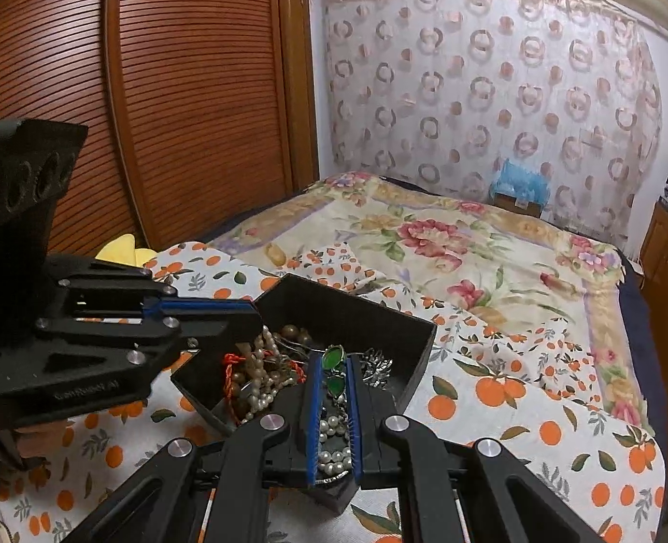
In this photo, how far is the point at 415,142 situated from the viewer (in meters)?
1.83

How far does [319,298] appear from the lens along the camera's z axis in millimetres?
232

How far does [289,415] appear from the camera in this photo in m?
0.08

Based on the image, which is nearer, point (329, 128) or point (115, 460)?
point (115, 460)

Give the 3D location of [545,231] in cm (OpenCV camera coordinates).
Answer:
(84.6, -17.7, 96.9)

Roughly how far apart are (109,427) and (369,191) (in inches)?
49.59

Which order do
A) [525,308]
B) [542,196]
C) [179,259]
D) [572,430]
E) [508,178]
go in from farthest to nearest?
1. [508,178]
2. [542,196]
3. [525,308]
4. [179,259]
5. [572,430]

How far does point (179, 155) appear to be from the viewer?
2.724 feet

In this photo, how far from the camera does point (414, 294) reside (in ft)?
2.24

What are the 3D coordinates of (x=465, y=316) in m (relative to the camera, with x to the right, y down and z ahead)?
(0.301, 0.098, 0.627)

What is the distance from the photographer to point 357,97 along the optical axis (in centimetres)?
186.3

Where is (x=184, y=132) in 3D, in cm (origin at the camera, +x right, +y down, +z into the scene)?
(-48.6, -46.5, 81.5)

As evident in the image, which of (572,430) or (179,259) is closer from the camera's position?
(572,430)

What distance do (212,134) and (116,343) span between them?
3.385ft

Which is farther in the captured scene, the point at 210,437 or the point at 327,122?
the point at 327,122

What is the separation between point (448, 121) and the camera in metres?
1.63

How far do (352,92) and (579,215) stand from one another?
172.6 centimetres

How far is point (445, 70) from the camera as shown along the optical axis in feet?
4.76

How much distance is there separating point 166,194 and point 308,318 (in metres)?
0.84

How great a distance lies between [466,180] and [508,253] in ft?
3.51

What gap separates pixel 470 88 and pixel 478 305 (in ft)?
4.94

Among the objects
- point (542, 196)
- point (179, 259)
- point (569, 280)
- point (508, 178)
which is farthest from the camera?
point (508, 178)

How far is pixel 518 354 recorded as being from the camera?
1.489 ft
